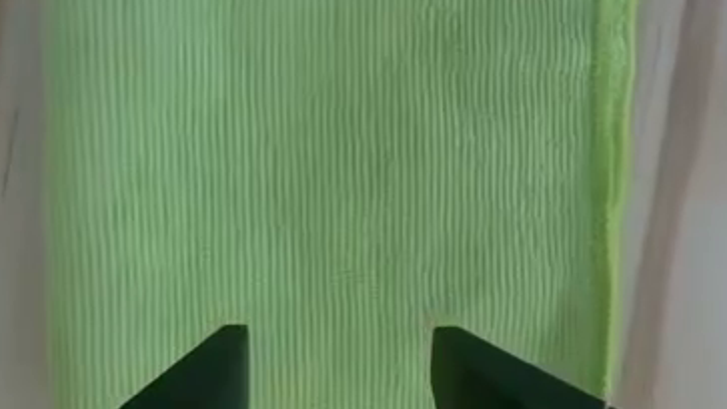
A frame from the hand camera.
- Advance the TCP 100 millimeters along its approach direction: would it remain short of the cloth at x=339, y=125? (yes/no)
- no
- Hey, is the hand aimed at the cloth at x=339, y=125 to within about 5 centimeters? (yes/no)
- yes
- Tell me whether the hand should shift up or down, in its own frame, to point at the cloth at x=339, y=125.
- up
